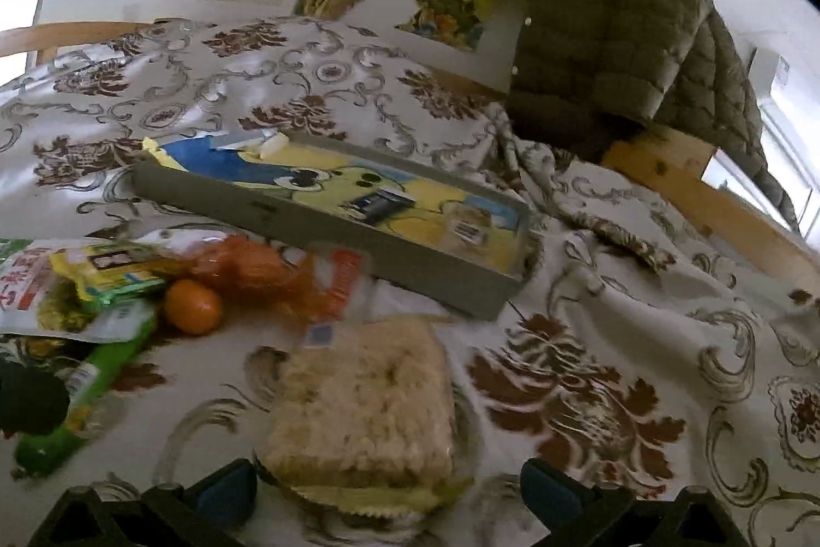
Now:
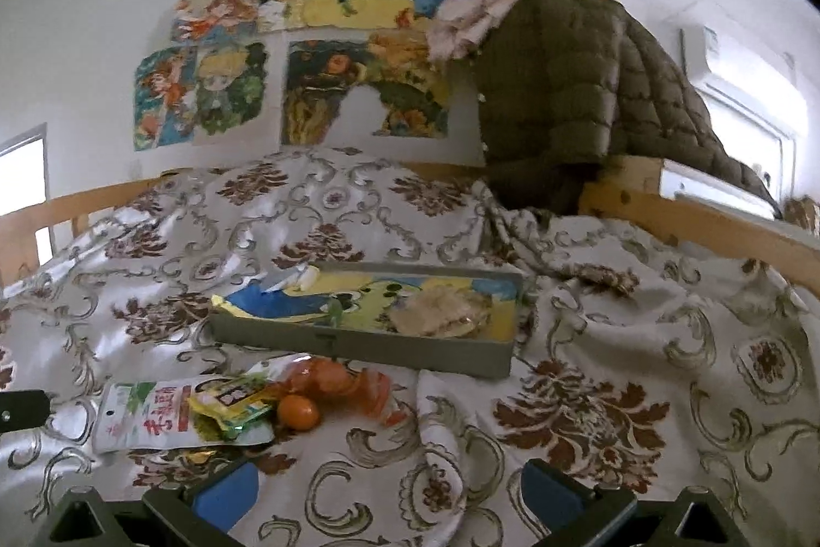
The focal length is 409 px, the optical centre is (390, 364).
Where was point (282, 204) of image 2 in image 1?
[269, 64]
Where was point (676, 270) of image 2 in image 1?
[707, 265]
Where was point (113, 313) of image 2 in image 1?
[33, 150]
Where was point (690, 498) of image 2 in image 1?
on the gripper
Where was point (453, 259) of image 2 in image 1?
[449, 169]
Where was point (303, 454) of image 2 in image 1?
[179, 373]
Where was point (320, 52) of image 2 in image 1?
out of view
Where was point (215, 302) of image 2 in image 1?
[145, 146]
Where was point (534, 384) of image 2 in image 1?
[521, 341]
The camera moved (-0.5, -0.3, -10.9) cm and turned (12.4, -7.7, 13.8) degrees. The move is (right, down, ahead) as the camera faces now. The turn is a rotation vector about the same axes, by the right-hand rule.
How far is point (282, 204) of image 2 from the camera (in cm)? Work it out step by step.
In image 1: (269, 64)
Lens distortion: too large to triangulate
Estimated depth: about 76.2 cm
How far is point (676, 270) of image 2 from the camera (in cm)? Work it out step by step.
In image 1: (707, 265)
Lens distortion: too large to triangulate
Estimated depth: about 42.9 cm
